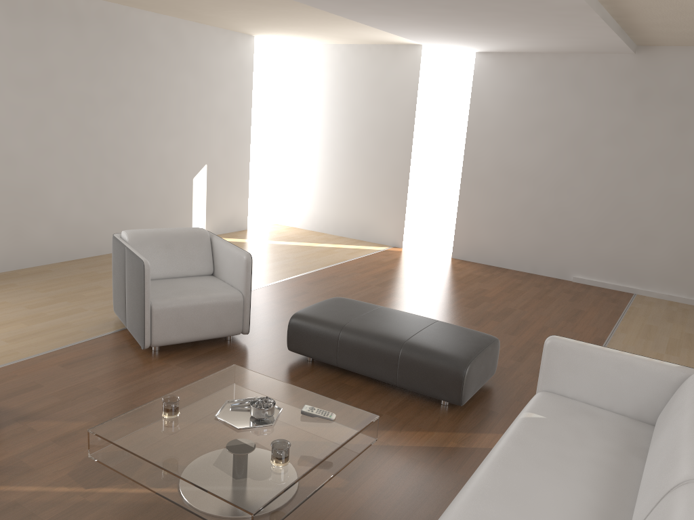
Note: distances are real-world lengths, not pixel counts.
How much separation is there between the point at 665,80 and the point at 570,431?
4.92 meters

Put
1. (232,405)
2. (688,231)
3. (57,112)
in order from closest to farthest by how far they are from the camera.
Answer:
(232,405) → (57,112) → (688,231)

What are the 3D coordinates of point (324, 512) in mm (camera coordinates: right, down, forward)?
(-94, 1079, 2568)

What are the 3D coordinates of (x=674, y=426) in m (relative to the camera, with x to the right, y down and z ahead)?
(1.23, 0.62, 2.26)

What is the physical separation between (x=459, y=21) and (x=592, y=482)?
13.2 feet

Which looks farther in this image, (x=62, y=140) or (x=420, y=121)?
(x=420, y=121)

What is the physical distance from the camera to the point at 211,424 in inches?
103

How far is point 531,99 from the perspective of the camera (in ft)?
22.5

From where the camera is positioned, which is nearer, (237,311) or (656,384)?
(656,384)

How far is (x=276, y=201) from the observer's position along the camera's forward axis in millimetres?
9029

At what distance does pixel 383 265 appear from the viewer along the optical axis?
23.1ft

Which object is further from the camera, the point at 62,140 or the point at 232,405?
the point at 62,140

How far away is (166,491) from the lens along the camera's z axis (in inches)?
92.1

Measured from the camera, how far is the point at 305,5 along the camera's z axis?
5.37 meters

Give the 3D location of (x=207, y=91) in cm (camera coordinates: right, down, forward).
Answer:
(-171, -207, 738)

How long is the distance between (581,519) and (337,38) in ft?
21.7

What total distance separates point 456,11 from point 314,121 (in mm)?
3973

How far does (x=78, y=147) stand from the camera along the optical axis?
238 inches

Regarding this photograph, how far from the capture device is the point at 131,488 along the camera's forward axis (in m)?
2.63

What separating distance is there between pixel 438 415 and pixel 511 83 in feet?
15.6

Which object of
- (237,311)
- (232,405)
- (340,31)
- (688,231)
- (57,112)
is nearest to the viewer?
(232,405)

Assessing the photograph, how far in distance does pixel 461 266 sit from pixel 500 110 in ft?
6.23

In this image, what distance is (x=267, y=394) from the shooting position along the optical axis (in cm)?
294
